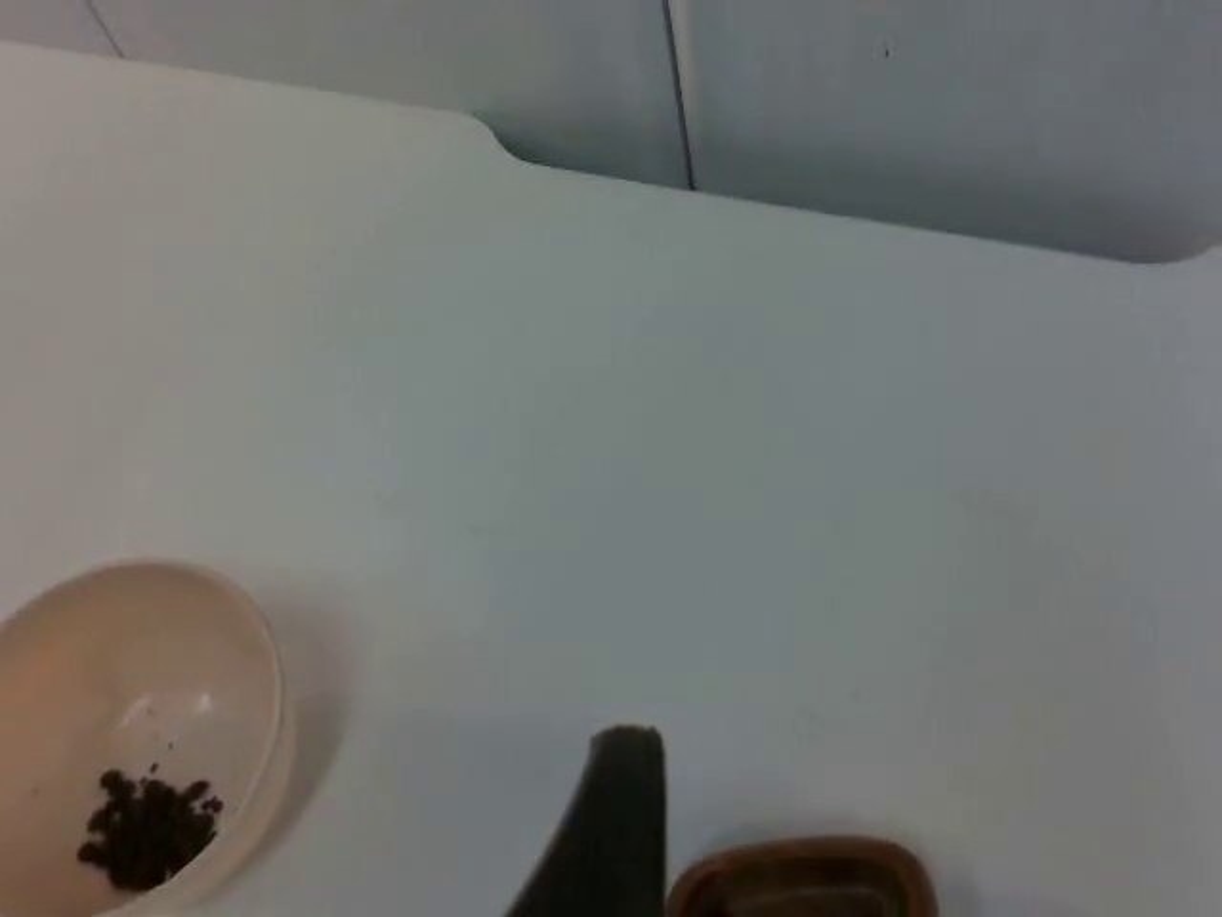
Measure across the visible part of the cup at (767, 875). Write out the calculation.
Real size ≈ 8.9 cm
Endpoints: (680, 875), (928, 875)
Size in pixels = 928 − 680 = 248 px
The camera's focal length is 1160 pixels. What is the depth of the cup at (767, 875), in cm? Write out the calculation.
Distance = focal length × real size ÷ size in pixels = 1160 × 8.9 ÷ 248 = 41.6 cm
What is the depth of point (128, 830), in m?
0.497
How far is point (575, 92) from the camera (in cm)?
64.7
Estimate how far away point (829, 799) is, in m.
0.457
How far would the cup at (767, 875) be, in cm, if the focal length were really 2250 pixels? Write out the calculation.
Distance = focal length × real size ÷ size in pixels = 2250 × 8.9 ÷ 248 = 80.7 cm
